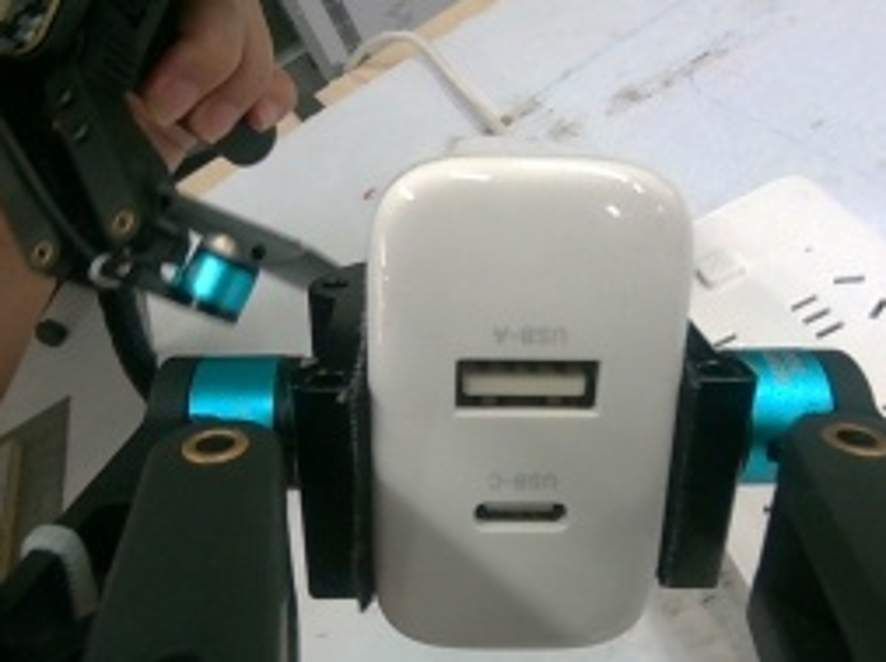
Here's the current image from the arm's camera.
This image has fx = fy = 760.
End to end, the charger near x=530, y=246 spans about 6.0 centimeters.
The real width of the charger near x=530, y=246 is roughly 3.5 centimeters.
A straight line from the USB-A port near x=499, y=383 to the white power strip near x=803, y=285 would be 17.5 centimeters long.
